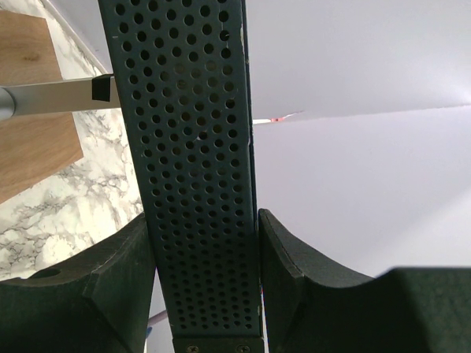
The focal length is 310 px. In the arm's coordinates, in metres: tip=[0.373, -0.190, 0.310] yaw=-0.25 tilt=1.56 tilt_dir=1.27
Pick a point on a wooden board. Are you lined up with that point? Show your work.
Wooden board: at (9, 45)
Where the gripper would land if lowered vertically: left of the picture
Offset right in the picture ≈ 0.038 m
Offset up in the picture ≈ 0.297 m
Picture right, in the arm's axes = (cos(yaw), sin(yaw)) = (cos(-0.25), sin(-0.25)) = (0.969, -0.247)
Picture up, in the arm's axes = (-sin(yaw), cos(yaw)) = (0.247, 0.969)
Move = offset right × picture right + offset up × picture up = 0.038 × (0.969, -0.247) + 0.297 × (0.247, 0.969) = (0.110, 0.278) m
Goal = tip + move = (0.373, -0.190) + (0.110, 0.278) = (0.483, 0.088) m
Distance to move = √(0.110² + 0.278²) = 0.299 m
Lined up (within 0.02 m)? 0.299 ≥ 0.02, so no
